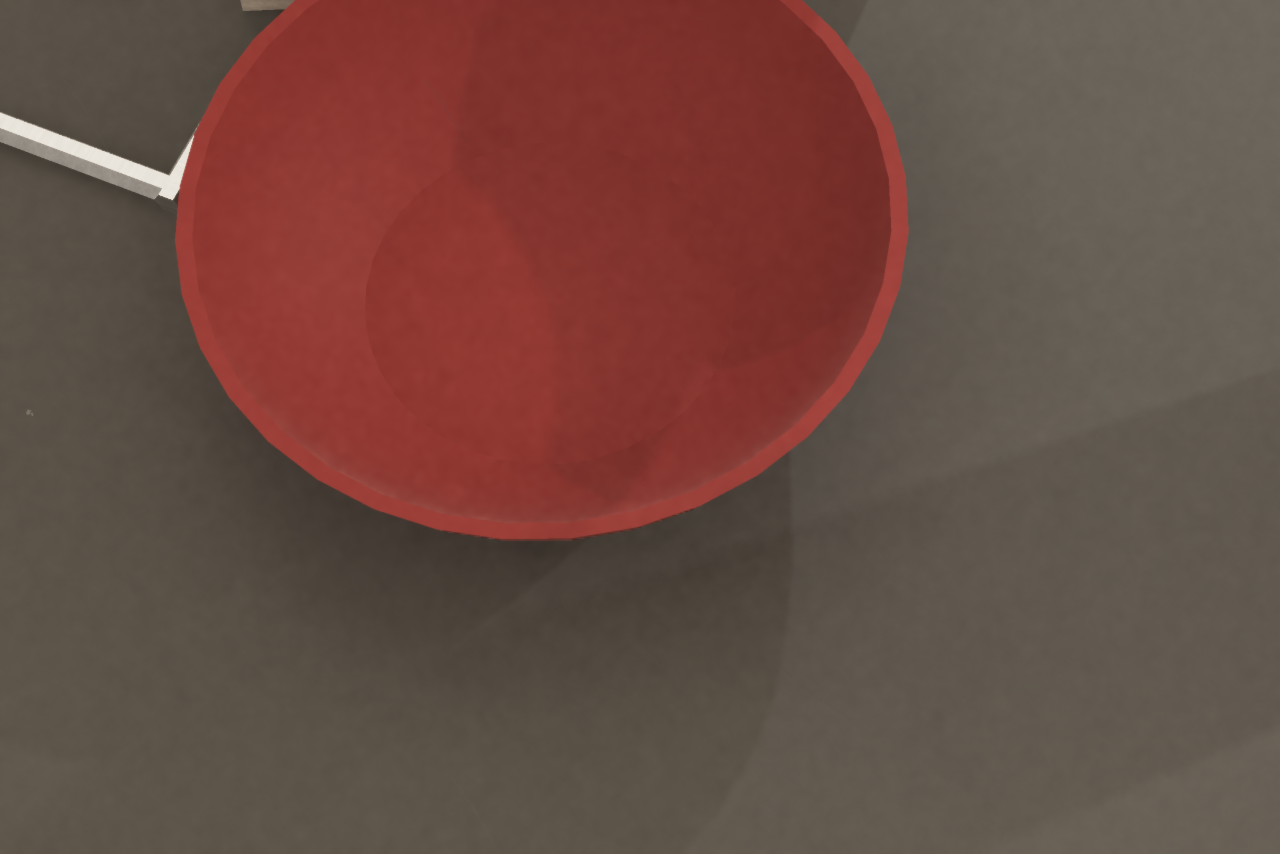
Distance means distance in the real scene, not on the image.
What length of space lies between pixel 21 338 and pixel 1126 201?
0.209m

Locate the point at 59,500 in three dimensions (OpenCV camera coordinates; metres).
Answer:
(-0.105, 0.013, 0.544)

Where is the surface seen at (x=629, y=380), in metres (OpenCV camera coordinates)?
(-0.002, -0.009, 0.549)

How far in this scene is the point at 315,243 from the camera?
555 millimetres

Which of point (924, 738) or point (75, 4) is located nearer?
point (924, 738)

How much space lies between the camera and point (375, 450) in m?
0.532

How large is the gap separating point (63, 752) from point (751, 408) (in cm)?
13.5

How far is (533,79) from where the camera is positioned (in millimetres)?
571

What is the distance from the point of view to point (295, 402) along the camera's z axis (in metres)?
0.530

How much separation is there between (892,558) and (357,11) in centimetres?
14.2

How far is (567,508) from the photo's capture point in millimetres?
524

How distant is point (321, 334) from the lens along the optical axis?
1.798 ft

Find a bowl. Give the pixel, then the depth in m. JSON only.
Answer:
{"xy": [541, 250], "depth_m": 0.562}

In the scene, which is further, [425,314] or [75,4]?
[75,4]

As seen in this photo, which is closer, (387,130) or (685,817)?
(685,817)

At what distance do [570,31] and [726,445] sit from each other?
0.092 m

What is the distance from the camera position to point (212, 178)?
0.537 m

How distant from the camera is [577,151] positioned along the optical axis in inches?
22.52
